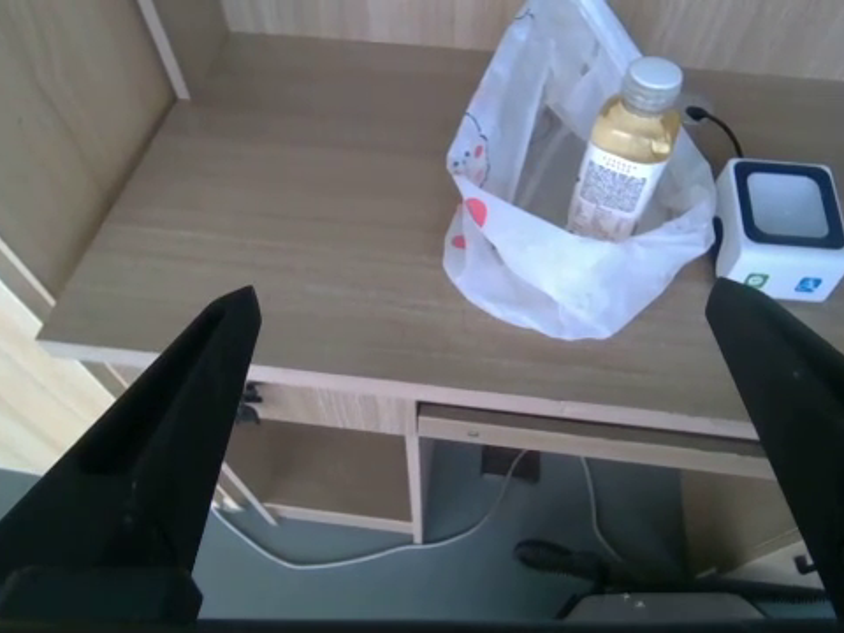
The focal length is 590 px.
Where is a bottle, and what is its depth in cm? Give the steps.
Pixel: (635, 129)
Edges: (592, 135), (665, 164)
Span in pixels = √((665 − 592)² + (164 − 135)²) = 79 px
True span ≈ 5.7 cm
Depth = focal length × true span / span in pixels = 590 × 5.7 / 79 = 42.6 cm
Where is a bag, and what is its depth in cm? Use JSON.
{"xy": [565, 283], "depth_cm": 43.1}
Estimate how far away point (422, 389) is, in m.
0.46
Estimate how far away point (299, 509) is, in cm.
98.4
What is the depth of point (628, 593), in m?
1.02
